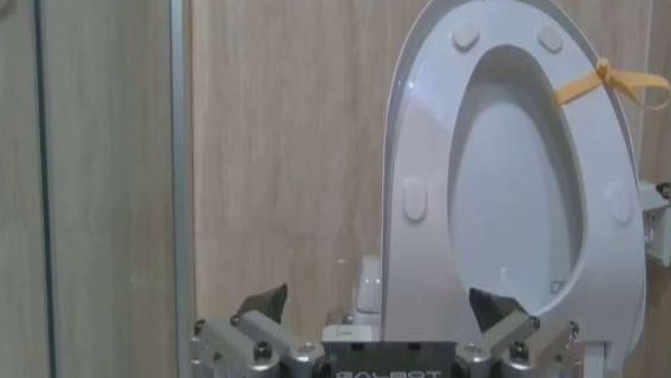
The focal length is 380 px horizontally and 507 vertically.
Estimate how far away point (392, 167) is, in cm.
53.7
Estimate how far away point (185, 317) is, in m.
0.845
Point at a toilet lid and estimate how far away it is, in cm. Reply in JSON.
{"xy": [511, 189], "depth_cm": 59.3}
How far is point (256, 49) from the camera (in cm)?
82.7
